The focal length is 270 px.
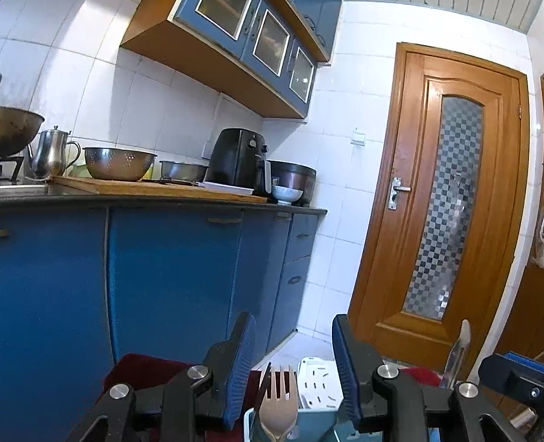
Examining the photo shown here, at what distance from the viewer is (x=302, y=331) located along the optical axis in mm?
1637

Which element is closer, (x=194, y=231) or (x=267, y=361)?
(x=194, y=231)

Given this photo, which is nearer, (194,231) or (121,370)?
(121,370)

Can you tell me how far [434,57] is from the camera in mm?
1228

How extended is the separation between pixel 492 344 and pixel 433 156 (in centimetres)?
114.4

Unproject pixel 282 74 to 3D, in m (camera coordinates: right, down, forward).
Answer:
(0.038, -0.745, 1.230)

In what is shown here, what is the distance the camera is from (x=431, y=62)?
1.238 meters

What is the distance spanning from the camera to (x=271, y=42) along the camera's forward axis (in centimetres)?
108.7

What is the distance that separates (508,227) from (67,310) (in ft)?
5.921

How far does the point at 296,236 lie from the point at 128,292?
3.002 feet

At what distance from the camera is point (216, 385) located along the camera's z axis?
73 mm

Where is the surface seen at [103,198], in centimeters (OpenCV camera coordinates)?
(-30.4, -4.9, 42.0)

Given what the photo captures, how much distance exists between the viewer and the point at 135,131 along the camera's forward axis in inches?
37.90

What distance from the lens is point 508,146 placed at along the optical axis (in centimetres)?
104.6

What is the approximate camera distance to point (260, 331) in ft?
3.881

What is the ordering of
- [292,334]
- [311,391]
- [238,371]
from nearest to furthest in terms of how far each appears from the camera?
1. [238,371]
2. [311,391]
3. [292,334]

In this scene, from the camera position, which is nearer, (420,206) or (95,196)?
(95,196)

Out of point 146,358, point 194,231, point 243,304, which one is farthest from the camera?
point 243,304

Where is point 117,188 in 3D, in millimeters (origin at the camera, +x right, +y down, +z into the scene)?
(-290, -67, 447)

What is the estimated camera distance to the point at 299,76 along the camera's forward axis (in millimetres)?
1397

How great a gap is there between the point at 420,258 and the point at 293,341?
898mm

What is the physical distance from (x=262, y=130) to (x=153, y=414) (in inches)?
71.46

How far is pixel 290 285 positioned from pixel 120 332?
3.302ft
